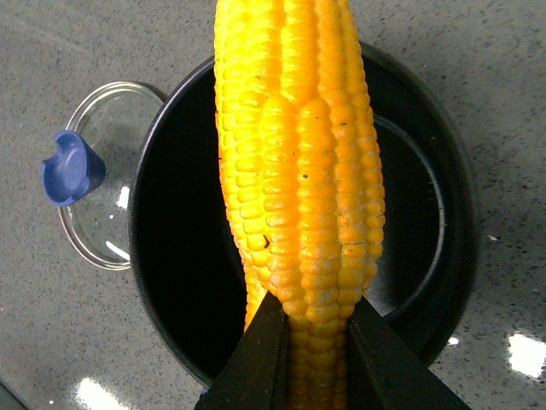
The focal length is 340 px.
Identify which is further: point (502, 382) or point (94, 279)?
point (94, 279)

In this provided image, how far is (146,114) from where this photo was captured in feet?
0.952

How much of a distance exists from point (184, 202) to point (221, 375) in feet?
0.486

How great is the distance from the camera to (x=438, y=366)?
19.0cm

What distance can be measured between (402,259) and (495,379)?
0.076 metres

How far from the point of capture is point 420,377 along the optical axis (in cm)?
6.4

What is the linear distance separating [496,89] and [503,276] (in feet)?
0.322

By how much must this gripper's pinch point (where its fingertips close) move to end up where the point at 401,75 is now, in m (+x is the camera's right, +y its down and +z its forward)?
(0.039, -0.071, 0.022)

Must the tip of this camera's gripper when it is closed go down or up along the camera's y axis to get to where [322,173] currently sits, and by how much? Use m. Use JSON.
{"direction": "up", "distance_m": 0.031}

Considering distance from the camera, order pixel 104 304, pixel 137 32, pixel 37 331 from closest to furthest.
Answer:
1. pixel 137 32
2. pixel 104 304
3. pixel 37 331

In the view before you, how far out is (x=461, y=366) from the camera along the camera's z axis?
0.184 metres

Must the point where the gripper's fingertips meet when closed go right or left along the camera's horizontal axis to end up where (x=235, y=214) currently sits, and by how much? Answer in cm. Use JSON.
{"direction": "left", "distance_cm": 1.8}

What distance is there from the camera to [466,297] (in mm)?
118

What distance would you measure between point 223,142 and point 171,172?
0.340 feet

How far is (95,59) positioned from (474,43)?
0.320 meters

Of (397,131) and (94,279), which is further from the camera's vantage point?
(94,279)

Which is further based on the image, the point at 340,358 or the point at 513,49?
the point at 513,49

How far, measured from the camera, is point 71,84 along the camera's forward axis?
342 millimetres

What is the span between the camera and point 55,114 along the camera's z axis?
0.355 metres

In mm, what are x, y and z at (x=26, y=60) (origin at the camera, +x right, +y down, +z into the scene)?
(-280, -169, 382)

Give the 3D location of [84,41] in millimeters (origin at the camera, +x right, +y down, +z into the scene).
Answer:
(-188, -166, 334)

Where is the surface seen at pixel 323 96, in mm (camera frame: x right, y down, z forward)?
(12, -27, 81)

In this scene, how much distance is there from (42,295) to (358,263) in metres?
0.403

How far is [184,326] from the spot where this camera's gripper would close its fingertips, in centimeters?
11.0

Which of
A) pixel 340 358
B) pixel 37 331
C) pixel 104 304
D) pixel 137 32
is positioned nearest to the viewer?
pixel 340 358

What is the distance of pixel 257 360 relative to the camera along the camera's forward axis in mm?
67

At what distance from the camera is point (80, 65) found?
13.22 inches
